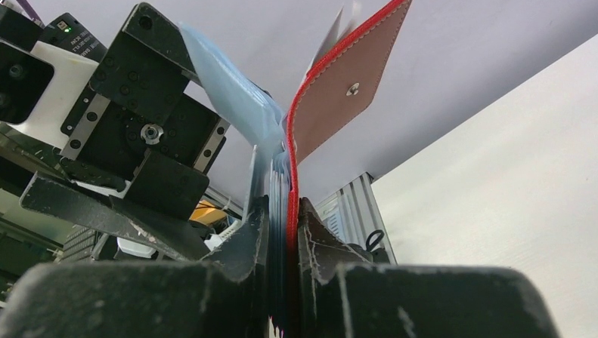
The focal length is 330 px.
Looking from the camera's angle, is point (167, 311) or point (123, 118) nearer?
point (167, 311)

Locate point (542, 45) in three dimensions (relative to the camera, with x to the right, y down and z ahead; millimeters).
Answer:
(443, -225, 602)

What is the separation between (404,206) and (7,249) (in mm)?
5556

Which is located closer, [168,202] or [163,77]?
[163,77]

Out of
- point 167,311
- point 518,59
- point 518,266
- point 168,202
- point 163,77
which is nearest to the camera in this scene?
point 167,311

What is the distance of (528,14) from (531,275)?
0.439m

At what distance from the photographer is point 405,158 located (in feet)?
2.481

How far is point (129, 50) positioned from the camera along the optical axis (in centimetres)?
19.2

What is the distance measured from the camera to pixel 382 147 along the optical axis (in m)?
0.735

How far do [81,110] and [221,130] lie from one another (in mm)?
91

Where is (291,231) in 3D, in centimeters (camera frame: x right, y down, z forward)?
(-0.2, 2.0, 10.2)

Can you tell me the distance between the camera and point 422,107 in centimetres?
67.4

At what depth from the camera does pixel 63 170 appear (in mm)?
196

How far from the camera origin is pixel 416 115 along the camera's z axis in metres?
0.687

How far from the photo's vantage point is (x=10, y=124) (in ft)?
0.592

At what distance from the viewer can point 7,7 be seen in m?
0.156

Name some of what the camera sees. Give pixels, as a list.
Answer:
- red cover (339, 89)
- blue-grey pocket pages (231, 97)
